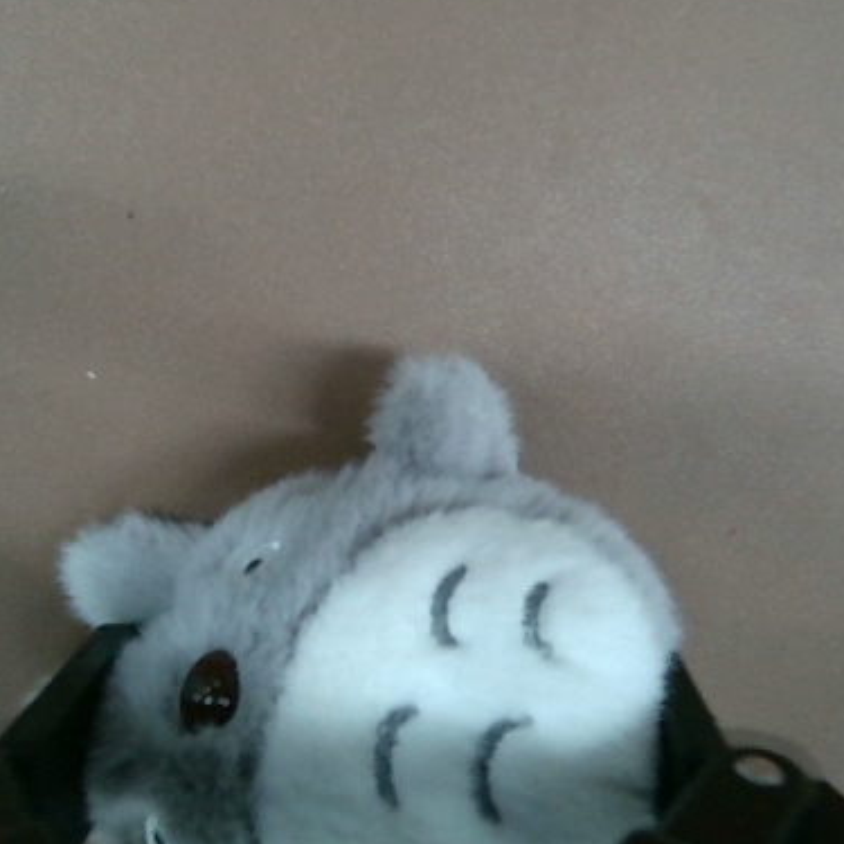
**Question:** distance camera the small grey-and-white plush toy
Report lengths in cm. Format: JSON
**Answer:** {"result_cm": 11}

